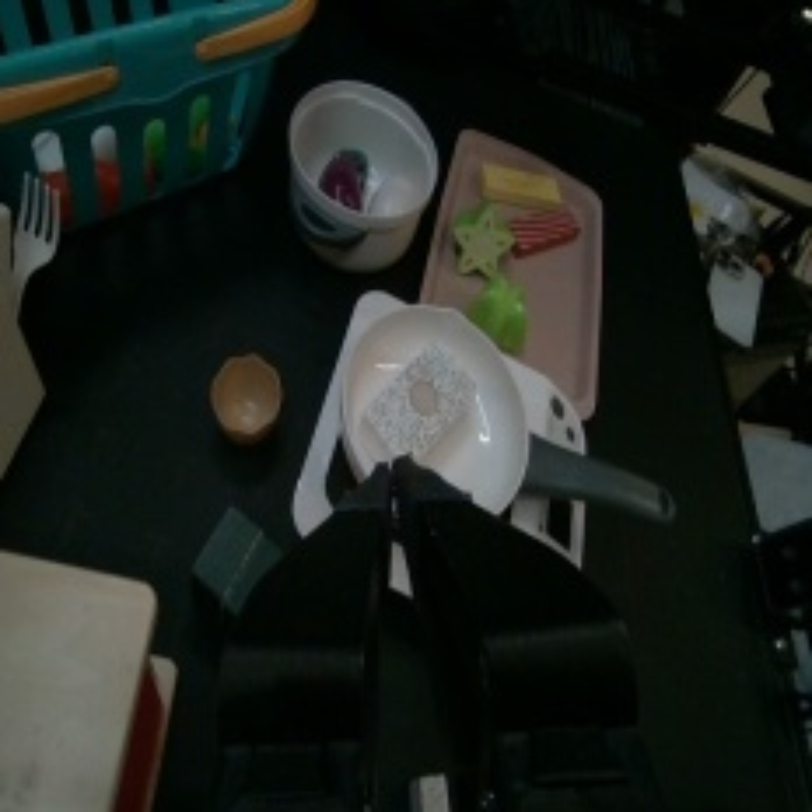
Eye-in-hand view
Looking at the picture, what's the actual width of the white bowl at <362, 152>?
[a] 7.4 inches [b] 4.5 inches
b
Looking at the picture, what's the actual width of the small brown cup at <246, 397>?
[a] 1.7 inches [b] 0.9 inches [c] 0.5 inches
a
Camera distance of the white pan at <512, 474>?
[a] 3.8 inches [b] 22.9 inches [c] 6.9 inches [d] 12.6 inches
d
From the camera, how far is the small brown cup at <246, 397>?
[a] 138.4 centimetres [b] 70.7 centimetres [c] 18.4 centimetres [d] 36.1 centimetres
d
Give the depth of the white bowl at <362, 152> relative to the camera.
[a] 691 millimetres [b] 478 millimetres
b
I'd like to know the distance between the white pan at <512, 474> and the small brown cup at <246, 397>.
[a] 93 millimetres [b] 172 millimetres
b
